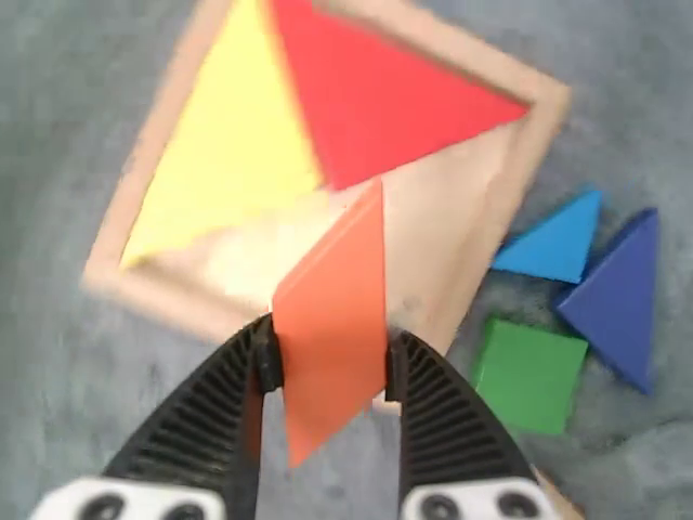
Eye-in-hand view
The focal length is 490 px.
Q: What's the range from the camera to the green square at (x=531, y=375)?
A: Around 17.0 centimeters
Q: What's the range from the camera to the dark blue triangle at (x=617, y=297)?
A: Around 16.8 centimeters
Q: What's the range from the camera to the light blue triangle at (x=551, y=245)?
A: Around 16.5 centimeters
